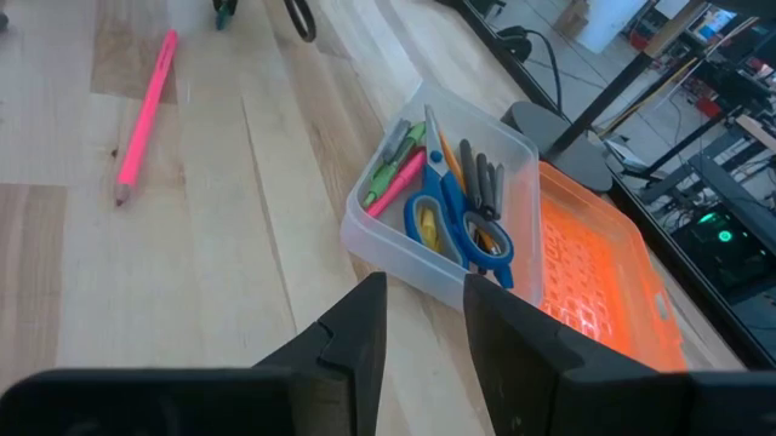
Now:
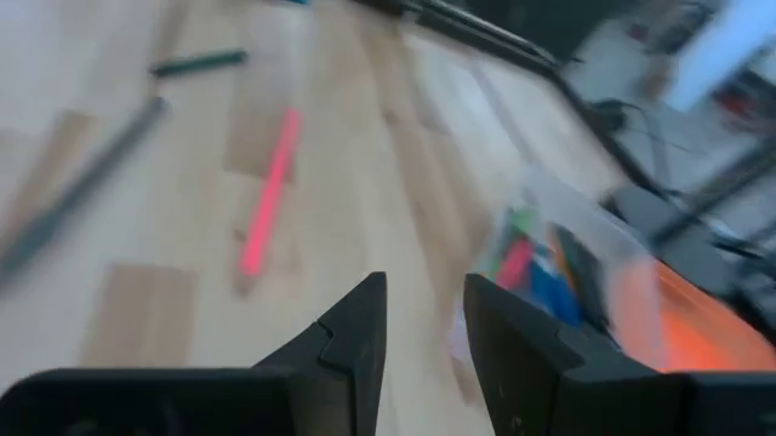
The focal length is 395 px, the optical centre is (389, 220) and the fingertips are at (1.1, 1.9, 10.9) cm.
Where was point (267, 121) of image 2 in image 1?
[137, 44]
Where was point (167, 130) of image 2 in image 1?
[15, 51]
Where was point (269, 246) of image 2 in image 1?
[149, 162]
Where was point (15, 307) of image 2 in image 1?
out of view
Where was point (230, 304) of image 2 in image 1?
[107, 216]
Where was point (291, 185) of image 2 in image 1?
[174, 106]
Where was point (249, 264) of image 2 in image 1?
[125, 178]
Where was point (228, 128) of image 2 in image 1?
[92, 51]
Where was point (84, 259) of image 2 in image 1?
out of view
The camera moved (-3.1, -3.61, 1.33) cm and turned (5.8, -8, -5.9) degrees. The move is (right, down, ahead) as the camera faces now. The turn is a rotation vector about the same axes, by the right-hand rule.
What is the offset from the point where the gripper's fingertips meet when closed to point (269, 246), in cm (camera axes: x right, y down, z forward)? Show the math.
Same point in image 1: (149, 162)
Lens distortion: small
With the camera's turn undone = (149, 162) rotated by (-5.8, 8, 5.9) degrees = (226, 185)
Parallax in y = 185 − 246 = -61 px
Pixels from centre = 185 − 220 = -35 px
Depth = (focal length × move down − pixels from centre × move ahead) ÷ parallax = (395 × (-3.61) − (-35) × 1.33) ÷ (-61) = (-1425.95 − (-46.55)) ÷ (-61) = -1379.4 ÷ (-61) = 22.6 cm
Right of the camera = (x − centre x) × depth ÷ focal length = (269 − 389) × 22.6 ÷ 395 = -6.9 cm
Down from the camera = (y − centre y) × depth ÷ focal length = (246 − 220) × 22.6 ÷ 395 = 1.5 cm
Offset = (right, down, depth) − fingertips = (-6.9, 1.5, 22.6) − (1.1, 1.9, 10.9) = (-8.0, -0.4, 11.7) cm
Between the fingers? no
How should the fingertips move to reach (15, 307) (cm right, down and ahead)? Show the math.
Same point in image 1: out of view, so can't triangulate
Depth ≈ 15.3 cm
Right of the camera ≈ -14.7 cm
Down from the camera ≈ 3.4 cm
Offset = (right, down, depth) − fingertips = (-14.7, 3.4, 15.3) − (1.1, 1.9, 10.9) = (-15.8, 1.5, 4.4) cm
Between the fingers? no
